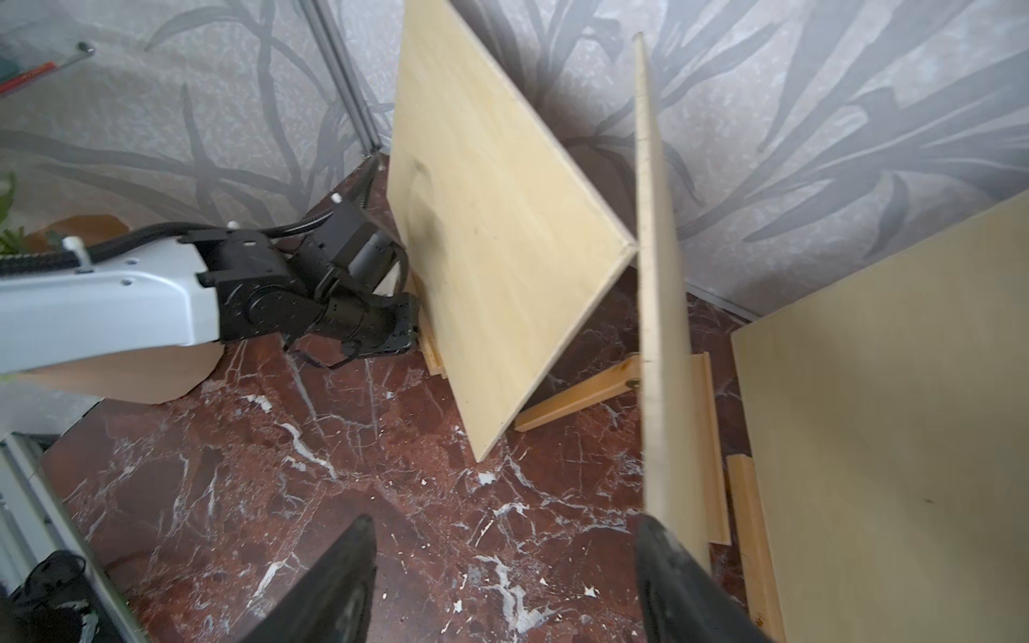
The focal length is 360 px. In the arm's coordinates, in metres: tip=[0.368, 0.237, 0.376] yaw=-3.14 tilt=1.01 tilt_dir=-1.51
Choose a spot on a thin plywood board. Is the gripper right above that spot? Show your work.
Thin plywood board: pixel (520, 244)
Going straight down, the gripper lands at: (532, 552)
Error right in the picture ≈ 0.002 m
Error up in the picture ≈ 0.187 m
Picture right, in the arm's axes = (cos(yaw), sin(yaw)) = (cos(-3.14), sin(-3.14)) = (-1.000, -0.002)
Picture up, in the arm's axes = (-sin(yaw), cos(yaw)) = (0.002, -1.000)
Move = error right × picture right + error up × picture up = 0.002 × (-1.000, -0.002) + 0.187 × (0.002, -1.000) = (-0.002, -0.187) m
New position = tip + move = (0.368, 0.237) + (-0.002, -0.187) = (0.366, 0.050) m
Length of the move = √((-0.002)² + (-0.187)²) = 0.187 m
Lined up (within 0.02 m)? 0.187 ≥ 0.02, so no
